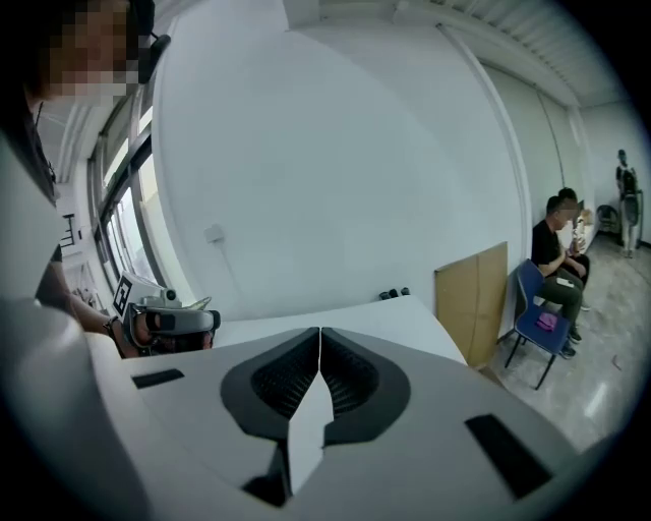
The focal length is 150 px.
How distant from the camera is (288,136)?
611 millimetres

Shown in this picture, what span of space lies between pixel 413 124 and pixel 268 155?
29.00 inches

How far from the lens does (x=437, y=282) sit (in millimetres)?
725

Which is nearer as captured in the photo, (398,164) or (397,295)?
(398,164)

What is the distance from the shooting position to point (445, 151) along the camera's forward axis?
569mm

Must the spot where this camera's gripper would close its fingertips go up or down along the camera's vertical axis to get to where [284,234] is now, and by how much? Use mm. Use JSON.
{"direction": "up", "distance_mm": 157}

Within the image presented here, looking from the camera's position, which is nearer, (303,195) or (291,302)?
(303,195)

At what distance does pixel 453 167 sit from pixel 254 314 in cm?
139.1

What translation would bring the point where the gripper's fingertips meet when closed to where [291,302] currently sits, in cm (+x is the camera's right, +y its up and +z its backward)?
(-15.8, -20.4, -70.8)

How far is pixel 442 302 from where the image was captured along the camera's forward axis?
749 millimetres

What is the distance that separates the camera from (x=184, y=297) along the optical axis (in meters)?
1.328

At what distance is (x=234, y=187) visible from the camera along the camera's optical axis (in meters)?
0.684

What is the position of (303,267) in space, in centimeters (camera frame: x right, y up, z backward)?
(-9.0, -5.6, -76.0)

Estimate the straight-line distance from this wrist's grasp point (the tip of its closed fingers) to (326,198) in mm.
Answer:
651

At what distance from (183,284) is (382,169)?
77.52 inches

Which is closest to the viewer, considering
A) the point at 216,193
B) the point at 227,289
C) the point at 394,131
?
the point at 394,131

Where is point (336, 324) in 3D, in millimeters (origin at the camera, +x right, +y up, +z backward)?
(55, -255, -543)

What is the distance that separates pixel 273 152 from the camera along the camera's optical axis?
0.632 m

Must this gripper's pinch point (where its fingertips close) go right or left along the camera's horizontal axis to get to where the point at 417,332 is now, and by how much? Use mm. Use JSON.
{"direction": "right", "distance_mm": 289}

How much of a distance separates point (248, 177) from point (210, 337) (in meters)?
0.729

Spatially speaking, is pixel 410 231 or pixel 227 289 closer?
pixel 410 231

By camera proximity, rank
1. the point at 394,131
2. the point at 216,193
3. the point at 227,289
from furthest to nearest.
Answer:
the point at 227,289 > the point at 216,193 > the point at 394,131

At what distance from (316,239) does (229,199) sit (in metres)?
0.503

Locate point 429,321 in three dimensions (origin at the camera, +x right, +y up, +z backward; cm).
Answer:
(34.1, -20.5, -40.3)

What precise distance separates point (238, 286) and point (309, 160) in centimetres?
77.2

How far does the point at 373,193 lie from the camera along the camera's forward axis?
656 millimetres

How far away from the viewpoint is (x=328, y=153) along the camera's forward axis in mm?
623
